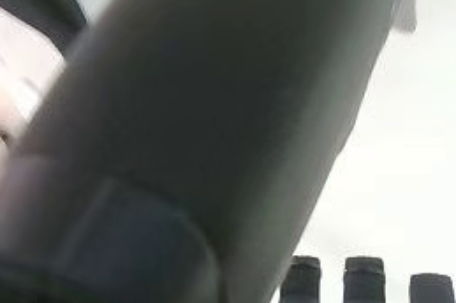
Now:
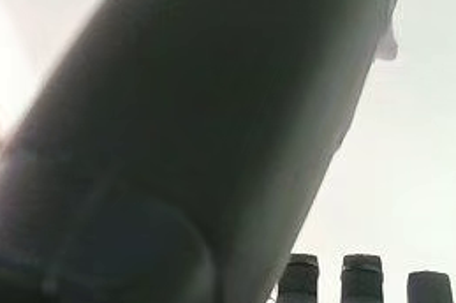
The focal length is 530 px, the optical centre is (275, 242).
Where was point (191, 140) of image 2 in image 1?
on the gripper
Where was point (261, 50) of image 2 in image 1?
on the gripper
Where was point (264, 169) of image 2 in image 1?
on the gripper
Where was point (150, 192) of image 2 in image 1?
on the gripper
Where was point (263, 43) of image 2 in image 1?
on the gripper
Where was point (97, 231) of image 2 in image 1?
on the gripper
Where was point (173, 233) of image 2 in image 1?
on the gripper
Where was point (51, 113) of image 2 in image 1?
on the gripper
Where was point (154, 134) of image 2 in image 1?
on the gripper
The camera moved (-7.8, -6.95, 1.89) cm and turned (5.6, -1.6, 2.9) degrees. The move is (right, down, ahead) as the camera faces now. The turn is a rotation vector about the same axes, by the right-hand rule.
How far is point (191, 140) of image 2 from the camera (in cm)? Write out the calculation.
Match in image 1: it moves with the camera, so can't triangulate
Depth by eye: about 5.9 cm
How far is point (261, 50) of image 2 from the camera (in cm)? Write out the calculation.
Match in image 1: it moves with the camera, so can't triangulate
Depth by eye: about 6.5 cm
